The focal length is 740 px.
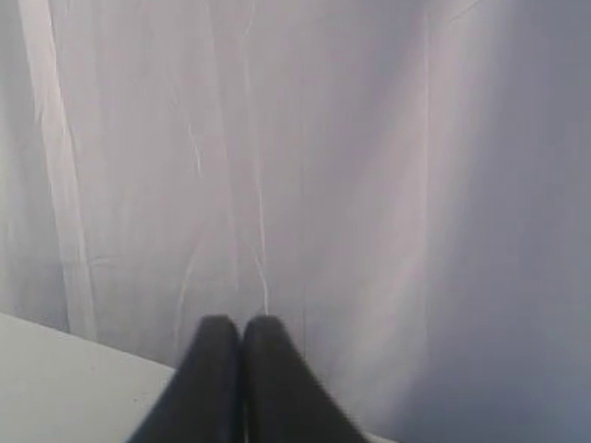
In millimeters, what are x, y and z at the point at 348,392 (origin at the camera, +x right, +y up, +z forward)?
(64, -209, 944)

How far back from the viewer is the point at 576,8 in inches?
27.81

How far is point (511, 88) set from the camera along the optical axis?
753 millimetres

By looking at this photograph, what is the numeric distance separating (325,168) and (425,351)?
23.7cm

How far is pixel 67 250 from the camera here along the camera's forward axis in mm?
1141

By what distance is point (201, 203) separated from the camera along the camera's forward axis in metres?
0.98

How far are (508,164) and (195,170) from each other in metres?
0.40

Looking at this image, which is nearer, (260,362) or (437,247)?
(260,362)

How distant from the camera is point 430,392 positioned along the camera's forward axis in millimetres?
889

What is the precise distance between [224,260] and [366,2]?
15.12 inches

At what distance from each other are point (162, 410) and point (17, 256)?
3.960 feet

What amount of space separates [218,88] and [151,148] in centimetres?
14.5

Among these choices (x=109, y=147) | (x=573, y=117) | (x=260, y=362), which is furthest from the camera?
(x=109, y=147)

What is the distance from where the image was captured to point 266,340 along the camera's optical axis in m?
0.11

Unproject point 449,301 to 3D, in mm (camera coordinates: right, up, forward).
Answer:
(168, -87, 848)

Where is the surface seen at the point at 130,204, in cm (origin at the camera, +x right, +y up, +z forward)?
(-23.5, 2.3, 104.7)

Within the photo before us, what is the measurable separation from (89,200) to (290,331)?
1.198ft

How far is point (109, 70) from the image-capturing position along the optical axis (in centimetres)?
100.0

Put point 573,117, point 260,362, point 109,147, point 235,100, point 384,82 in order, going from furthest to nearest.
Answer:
point 109,147
point 235,100
point 384,82
point 573,117
point 260,362

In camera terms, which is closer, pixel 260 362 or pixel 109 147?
pixel 260 362

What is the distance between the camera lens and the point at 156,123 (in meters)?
0.98

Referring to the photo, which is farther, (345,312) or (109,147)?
(109,147)

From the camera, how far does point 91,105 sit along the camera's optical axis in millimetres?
1032
